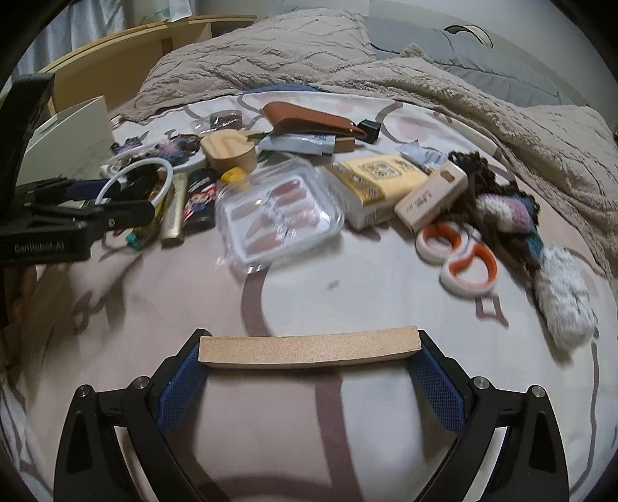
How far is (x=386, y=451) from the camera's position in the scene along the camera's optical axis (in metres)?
0.075

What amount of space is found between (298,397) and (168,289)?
97mm

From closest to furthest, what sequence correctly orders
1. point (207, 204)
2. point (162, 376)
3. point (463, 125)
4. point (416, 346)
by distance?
point (162, 376) < point (416, 346) < point (207, 204) < point (463, 125)

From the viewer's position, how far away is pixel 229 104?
336mm

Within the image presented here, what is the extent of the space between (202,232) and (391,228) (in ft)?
0.429

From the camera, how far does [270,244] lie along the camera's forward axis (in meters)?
0.140

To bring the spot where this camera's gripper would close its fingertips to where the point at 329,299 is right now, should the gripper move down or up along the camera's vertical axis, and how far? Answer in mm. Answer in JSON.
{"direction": "up", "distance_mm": 20}

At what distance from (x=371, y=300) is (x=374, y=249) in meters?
0.036

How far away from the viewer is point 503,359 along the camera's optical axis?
0.307 ft

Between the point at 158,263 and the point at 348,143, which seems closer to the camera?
the point at 158,263

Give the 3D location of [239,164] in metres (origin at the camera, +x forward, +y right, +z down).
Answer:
(0.194, -0.064, -0.092)

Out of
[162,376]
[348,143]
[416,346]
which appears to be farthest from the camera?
[348,143]

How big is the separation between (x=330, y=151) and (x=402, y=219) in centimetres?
9.6

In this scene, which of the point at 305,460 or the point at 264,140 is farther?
the point at 264,140

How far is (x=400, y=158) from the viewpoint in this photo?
17.2 centimetres

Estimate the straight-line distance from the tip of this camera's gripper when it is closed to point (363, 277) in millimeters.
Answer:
41

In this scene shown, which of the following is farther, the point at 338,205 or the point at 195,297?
the point at 338,205

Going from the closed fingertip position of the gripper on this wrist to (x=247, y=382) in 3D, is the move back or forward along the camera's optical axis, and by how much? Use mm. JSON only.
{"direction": "back", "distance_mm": 33}

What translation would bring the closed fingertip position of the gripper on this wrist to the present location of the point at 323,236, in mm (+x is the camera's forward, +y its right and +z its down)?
(11, 6, -54)

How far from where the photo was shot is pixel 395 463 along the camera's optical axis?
0.232 ft

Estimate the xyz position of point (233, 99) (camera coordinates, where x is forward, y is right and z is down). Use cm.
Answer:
(34.9, -14.4, -31.3)

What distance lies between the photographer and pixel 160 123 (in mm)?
314

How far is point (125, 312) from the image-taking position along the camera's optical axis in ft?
0.376

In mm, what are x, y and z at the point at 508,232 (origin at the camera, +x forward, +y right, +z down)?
(124, 138, -24)

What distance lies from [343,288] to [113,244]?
19.0cm

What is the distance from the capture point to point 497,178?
0.209m

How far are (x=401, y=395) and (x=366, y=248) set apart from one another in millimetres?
87
